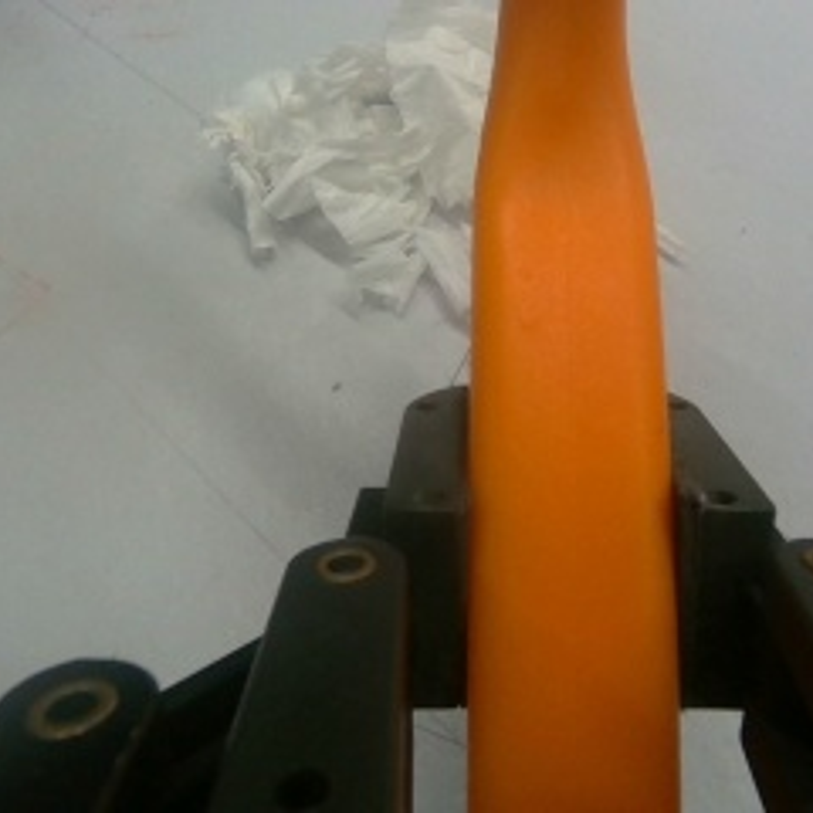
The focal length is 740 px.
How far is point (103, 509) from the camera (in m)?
0.201
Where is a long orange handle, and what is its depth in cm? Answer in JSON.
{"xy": [574, 689], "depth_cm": 7.4}
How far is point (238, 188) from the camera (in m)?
0.240
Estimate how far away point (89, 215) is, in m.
0.260
